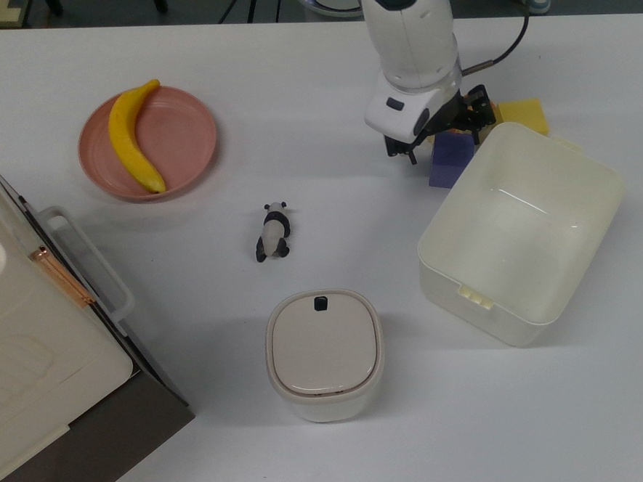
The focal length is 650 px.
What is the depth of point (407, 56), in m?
0.665
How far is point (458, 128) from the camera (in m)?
0.854
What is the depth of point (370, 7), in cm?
62.2
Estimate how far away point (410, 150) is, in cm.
88.6
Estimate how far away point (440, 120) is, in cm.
79.2
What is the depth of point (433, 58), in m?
0.681
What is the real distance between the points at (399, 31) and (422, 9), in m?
0.032
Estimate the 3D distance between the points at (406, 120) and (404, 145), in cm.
16.0
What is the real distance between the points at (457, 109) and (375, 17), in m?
0.204
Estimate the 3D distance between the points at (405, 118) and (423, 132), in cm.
12.2
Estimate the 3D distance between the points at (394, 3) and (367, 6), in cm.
3.0
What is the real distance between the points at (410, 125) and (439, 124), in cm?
8.8
